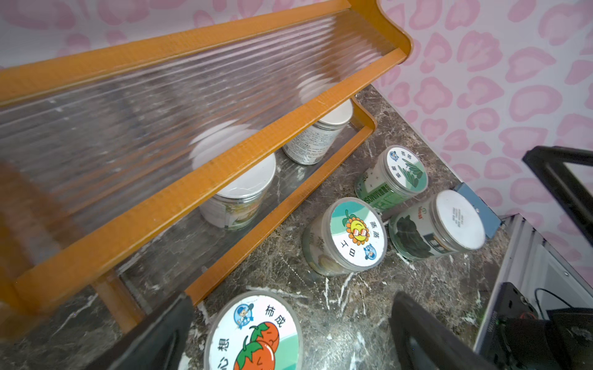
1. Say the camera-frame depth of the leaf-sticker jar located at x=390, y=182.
12.6 inches, roughly.
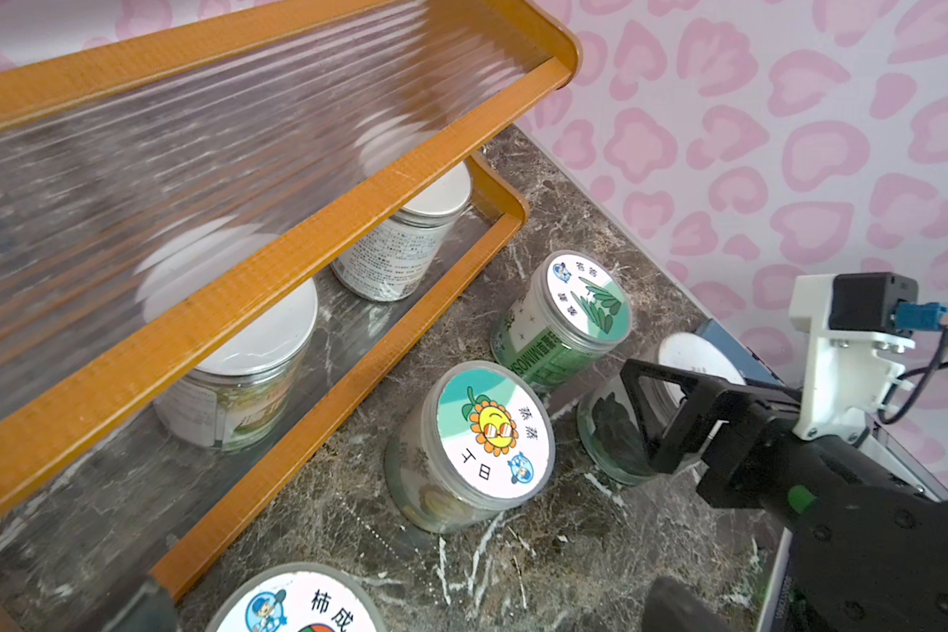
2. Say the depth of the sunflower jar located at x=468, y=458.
10.8 inches, roughly.
